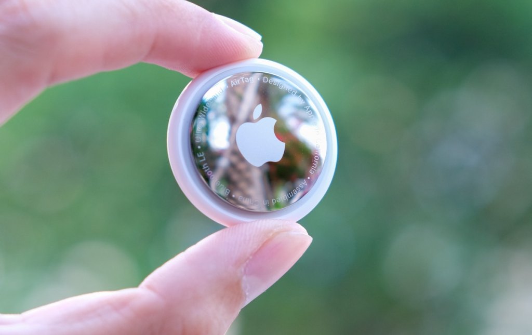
The white plastic casing of airtag seen at (252, 143) lies at roughly 6 inches from the camera.
The white plastic rim seen at (187, 161) sits 6 inches from the camera.
The point at (141, 7) has a depth from the camera of 6 inches.
The z-distance from the camera to the point at (189, 24) is 6 inches.
In camera coordinates, the point at (268, 108) has a depth of 6 inches.
The point at (207, 48) is at a depth of 6 inches.
